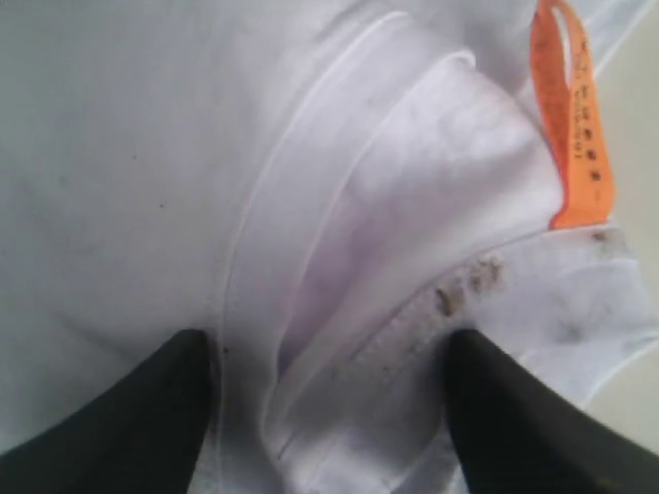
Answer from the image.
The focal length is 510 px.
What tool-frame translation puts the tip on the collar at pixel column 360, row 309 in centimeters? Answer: right by 0.8 cm / up by 1.7 cm / back by 0.5 cm
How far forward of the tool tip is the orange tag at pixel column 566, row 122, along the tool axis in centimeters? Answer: 1.2 cm
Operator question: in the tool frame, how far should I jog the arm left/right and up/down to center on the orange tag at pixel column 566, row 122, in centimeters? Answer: right by 5.3 cm / up by 5.4 cm
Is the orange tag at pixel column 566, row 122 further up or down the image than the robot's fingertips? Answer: up
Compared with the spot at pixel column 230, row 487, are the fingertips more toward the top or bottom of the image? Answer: top
